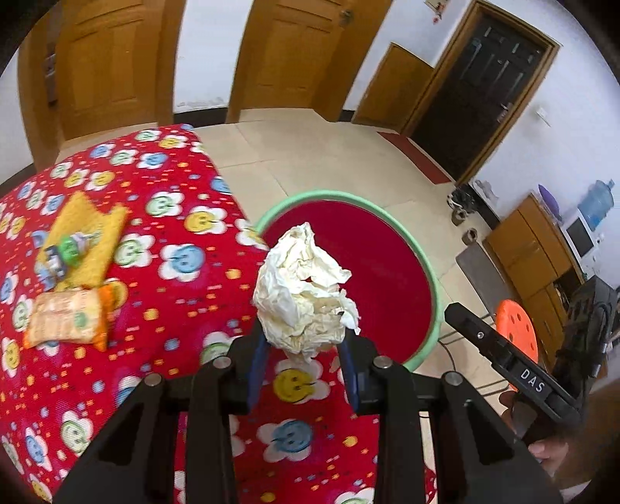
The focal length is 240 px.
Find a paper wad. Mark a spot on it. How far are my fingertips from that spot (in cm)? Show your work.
Where the fingertips would meet: at (306, 318), depth ≈ 13.1 cm
Paper wad: at (302, 305), depth ≈ 9.7 cm
Forward = object depth − fingertip depth = 9.7 − 13.1 = -3.4 cm
Right of the fingertips ≈ -0.2 cm
Down from the fingertips ≈ -1.5 cm
Total distance = √(forward² + right² + down²) = √((-3.4)² + (-0.2)² + (-1.5)²) = 3.7 cm
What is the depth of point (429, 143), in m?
2.10
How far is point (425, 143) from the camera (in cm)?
215.0
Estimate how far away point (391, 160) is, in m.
1.70
